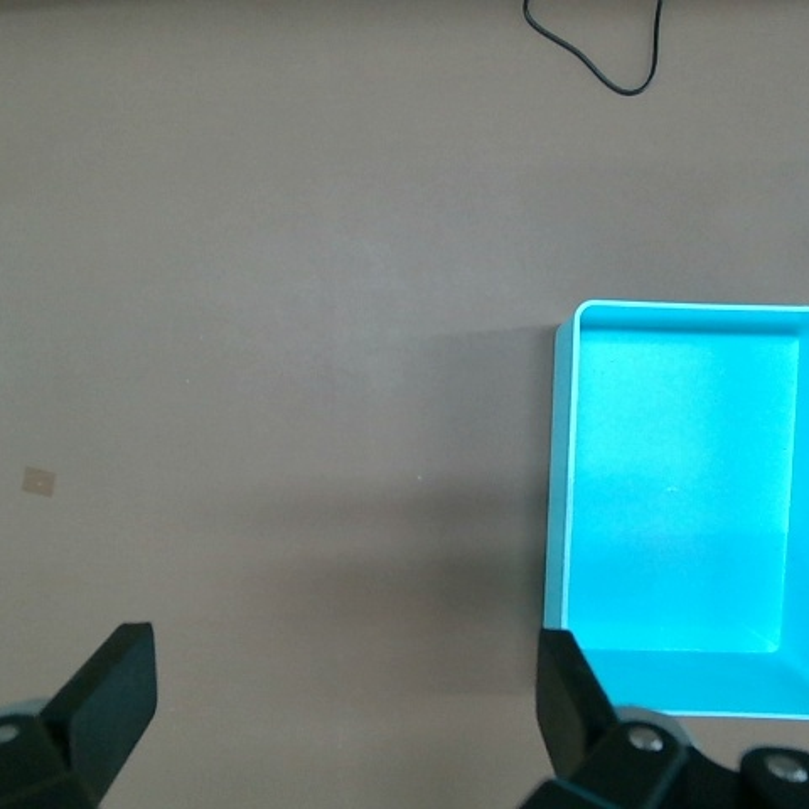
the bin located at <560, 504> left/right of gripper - right
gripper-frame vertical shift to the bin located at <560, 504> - down 6 centimeters
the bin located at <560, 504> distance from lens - 53 centimeters
